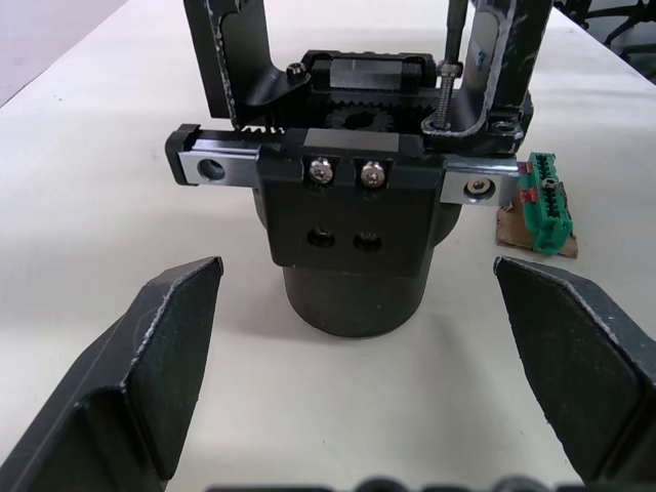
Prompt: Distance, the surface at <282, 192> to the surface at <293, 311>?
A) 0.9 in
B) 0.5 in
C) 2.5 in
D) 1.5 in
Response: C)

Prompt: Given 2 in, is the surface at <203, 48> nearer the camera than that?
A) No
B) Yes
Response: A)

Prompt: how far away is the surface at <366, 241> from the camera in this shot
A) 2.2 in
B) 3.5 in
Response: B)

Prompt: What depth does the camera see the surface at <337, 347> at?
A) 15.9 in
B) 8.9 in
C) 4.9 in
Response: C)

Prompt: How much is the distance from the surface at <366, 241> to the surface at <337, 347>?
A) 1.9 in
B) 1.1 in
Response: A)

